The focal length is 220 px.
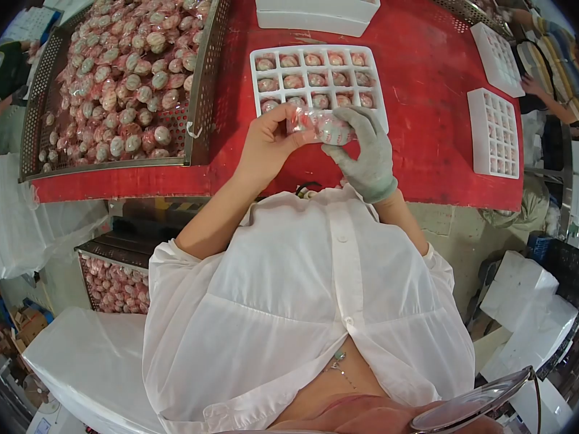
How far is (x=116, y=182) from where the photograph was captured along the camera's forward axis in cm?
55.9

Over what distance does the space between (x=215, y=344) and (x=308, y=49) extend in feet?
2.021

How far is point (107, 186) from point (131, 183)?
12.5 cm

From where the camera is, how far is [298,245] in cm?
21.7

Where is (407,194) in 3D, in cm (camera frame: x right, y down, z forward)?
(35.2, -6.7, 60.1)

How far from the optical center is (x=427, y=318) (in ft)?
0.606

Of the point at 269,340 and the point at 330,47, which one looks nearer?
the point at 269,340

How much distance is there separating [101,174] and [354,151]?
2.555 ft

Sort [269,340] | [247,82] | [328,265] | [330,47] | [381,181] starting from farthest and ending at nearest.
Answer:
[247,82] → [330,47] → [381,181] → [328,265] → [269,340]

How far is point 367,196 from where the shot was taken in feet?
0.975

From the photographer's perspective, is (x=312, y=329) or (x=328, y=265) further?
(x=328, y=265)

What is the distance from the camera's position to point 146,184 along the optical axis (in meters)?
0.573

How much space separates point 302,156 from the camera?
0.578 metres

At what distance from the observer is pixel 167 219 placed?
1.310 m

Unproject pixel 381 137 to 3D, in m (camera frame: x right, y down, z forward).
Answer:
(0.116, -0.102, 0.255)

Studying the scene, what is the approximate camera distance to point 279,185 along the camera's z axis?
566 millimetres

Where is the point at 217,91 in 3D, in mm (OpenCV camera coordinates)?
(-199, -348, 525)

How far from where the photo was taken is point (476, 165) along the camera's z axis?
57.6 centimetres

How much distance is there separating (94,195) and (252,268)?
0.800 meters

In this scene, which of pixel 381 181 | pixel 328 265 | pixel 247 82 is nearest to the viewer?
pixel 328 265

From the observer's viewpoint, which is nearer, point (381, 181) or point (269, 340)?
point (269, 340)

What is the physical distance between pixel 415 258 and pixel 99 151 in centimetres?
75.5

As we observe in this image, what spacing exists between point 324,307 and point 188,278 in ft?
0.570
